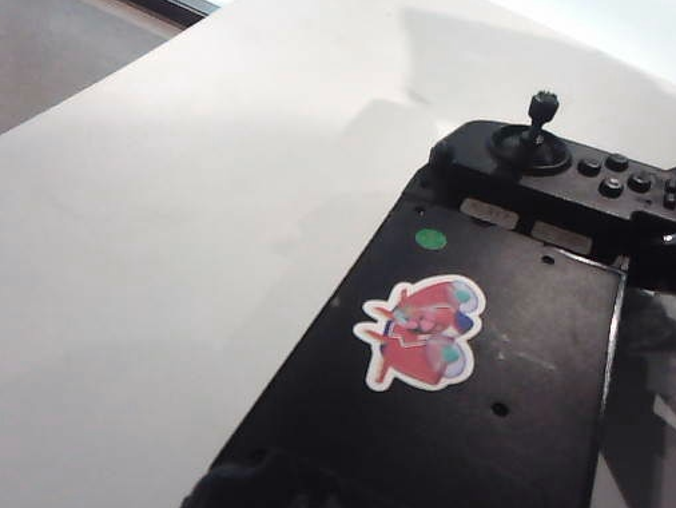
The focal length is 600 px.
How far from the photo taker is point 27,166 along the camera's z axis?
0.217 meters

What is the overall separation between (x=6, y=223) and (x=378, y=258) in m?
0.117

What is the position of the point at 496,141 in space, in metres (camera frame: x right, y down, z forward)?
(0.059, -0.042, 0.223)

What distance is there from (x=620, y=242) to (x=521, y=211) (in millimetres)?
35

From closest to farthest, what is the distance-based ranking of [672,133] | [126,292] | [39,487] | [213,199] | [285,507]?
1. [285,507]
2. [39,487]
3. [126,292]
4. [213,199]
5. [672,133]

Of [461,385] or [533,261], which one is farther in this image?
[533,261]

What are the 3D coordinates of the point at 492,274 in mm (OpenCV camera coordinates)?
(48, 6, 186)

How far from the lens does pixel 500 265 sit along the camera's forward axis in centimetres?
19.0

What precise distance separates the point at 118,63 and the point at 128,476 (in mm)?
1497

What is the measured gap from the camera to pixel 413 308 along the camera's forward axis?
171mm

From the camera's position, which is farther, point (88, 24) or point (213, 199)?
point (88, 24)

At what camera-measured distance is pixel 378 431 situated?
0.458 feet

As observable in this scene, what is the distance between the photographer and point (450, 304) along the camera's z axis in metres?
0.174

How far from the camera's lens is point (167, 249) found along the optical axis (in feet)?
0.669

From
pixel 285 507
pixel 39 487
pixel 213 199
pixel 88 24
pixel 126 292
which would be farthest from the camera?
pixel 88 24

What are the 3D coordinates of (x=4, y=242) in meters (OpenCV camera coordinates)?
(-0.101, -0.003, 0.192)

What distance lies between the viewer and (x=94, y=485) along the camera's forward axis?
0.482 ft

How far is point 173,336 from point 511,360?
97 millimetres

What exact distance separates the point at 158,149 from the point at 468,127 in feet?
0.389

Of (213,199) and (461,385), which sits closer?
(461,385)

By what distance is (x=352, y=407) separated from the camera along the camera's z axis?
0.143 metres

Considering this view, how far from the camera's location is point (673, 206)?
20.5 centimetres

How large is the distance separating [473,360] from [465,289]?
0.027 meters
